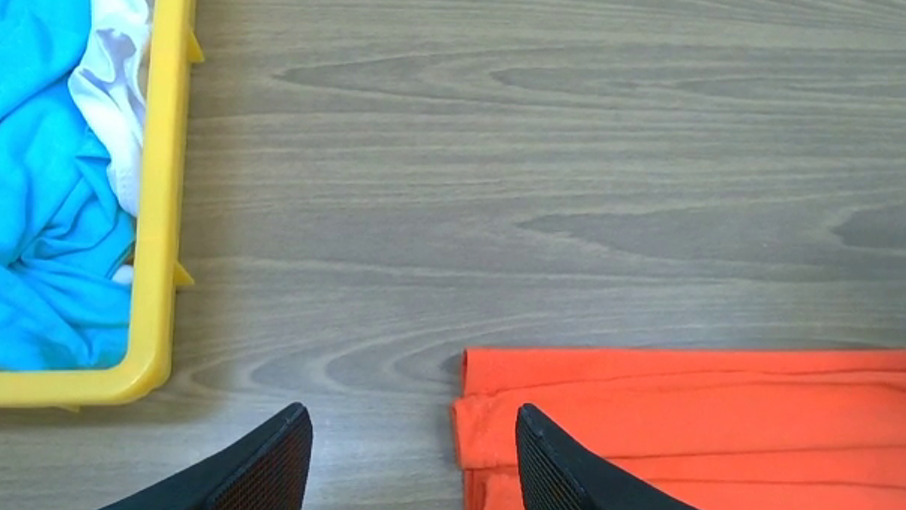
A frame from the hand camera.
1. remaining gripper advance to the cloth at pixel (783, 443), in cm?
7
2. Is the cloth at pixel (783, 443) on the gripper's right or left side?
right
